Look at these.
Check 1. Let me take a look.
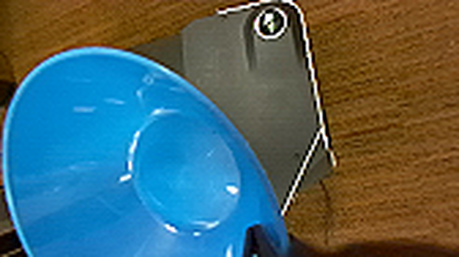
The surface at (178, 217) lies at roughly 18.2 cm from the camera.
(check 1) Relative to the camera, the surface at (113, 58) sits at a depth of 11.8 cm.
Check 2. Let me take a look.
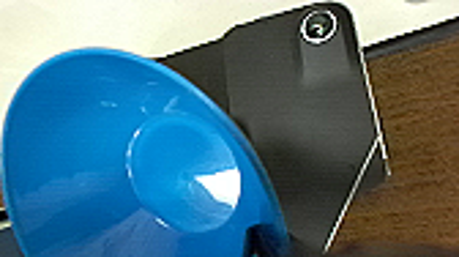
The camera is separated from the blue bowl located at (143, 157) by 19.2 cm.
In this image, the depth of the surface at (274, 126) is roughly 40.6 cm.
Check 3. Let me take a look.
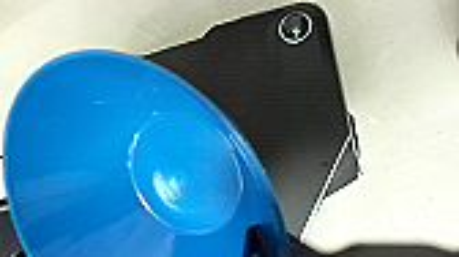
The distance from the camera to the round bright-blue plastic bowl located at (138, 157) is 18.4 cm.
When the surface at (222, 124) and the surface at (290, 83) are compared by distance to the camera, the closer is the surface at (222, 124).
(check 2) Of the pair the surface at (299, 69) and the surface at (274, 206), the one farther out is the surface at (299, 69).
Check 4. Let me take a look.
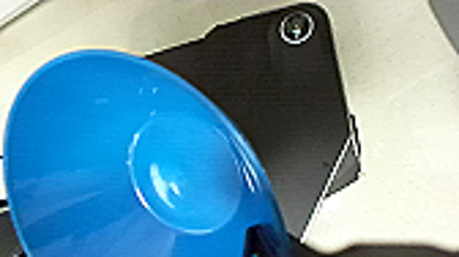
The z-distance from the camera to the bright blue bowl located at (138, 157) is 18.9 cm.
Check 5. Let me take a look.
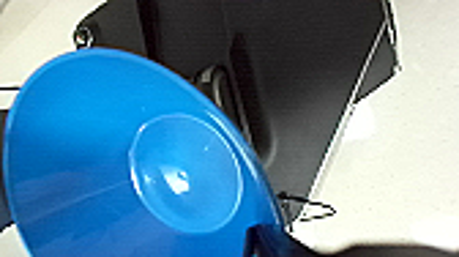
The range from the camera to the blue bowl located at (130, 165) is 18.9 cm.
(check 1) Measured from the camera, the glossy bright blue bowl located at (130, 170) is 18.7 cm away.
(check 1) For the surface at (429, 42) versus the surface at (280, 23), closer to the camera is the surface at (280, 23).
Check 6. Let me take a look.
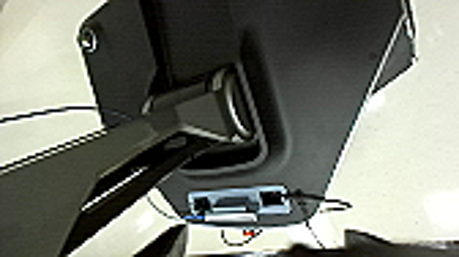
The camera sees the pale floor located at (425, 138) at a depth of 58.1 cm.
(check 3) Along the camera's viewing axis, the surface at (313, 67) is 40.0 cm out.
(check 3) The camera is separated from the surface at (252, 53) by 43.5 cm.
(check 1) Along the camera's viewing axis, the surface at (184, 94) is 12.4 cm out.
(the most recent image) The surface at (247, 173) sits 45.2 cm from the camera.
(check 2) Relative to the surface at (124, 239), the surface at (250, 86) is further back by 25.0 cm.
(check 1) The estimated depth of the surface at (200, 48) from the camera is 49.7 cm.
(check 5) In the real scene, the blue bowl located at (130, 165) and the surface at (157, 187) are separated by 2.7 cm, point to point.
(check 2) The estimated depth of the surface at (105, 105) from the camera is 15.9 cm.
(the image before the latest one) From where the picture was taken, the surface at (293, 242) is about 8.3 cm away.
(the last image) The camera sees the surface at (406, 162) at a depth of 61.0 cm.
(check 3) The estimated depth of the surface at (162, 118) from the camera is 16.8 cm.
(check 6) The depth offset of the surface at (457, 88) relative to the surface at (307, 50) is 16.1 cm.
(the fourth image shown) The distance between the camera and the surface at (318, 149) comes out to 37.6 cm.
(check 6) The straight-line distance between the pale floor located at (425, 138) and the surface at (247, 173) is 45.1 cm.
